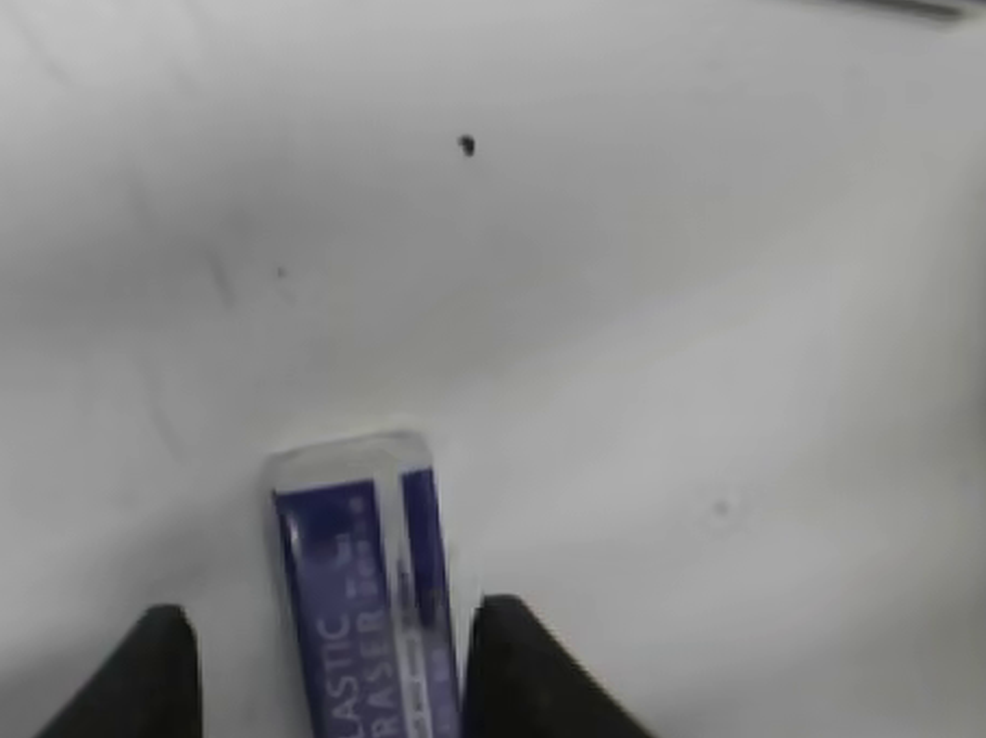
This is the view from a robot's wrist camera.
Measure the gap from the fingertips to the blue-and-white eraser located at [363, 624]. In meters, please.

I'd put it at 0.011 m.

